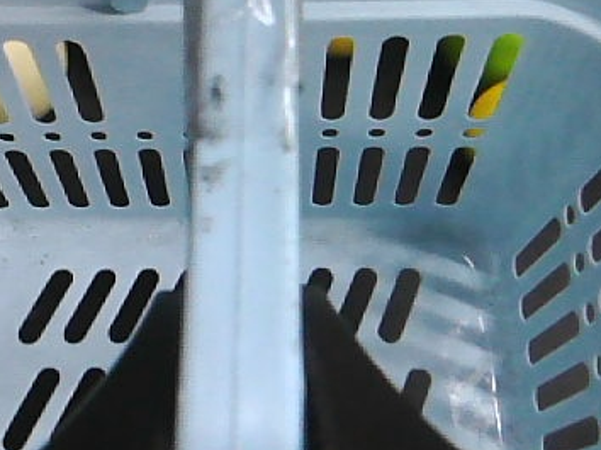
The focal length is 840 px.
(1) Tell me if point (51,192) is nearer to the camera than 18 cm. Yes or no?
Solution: no
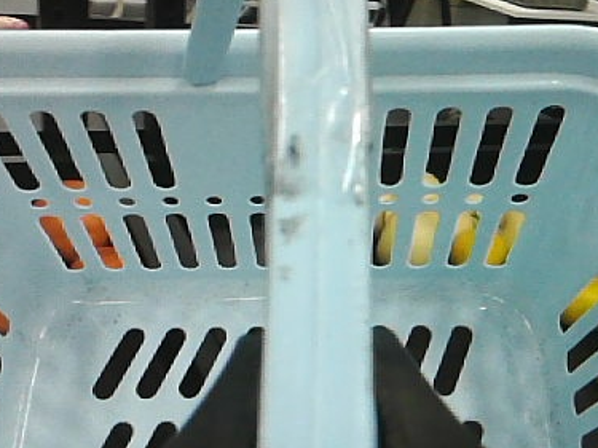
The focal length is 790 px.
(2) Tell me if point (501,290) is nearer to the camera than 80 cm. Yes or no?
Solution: yes
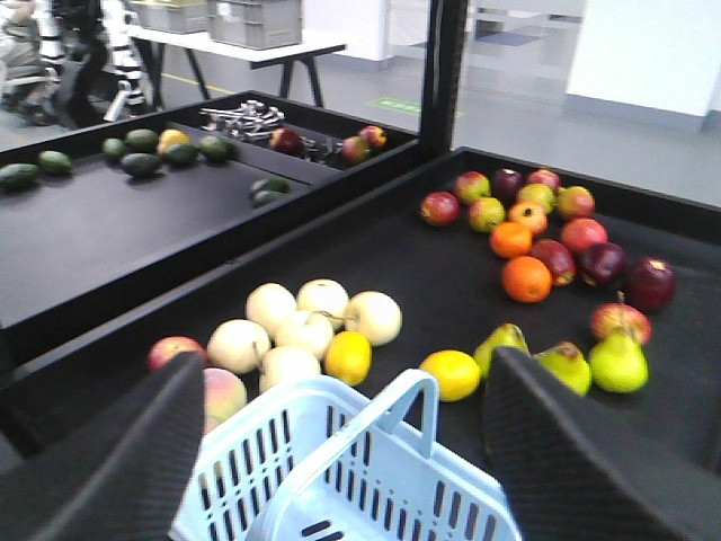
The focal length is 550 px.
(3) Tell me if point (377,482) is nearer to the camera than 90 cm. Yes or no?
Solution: yes
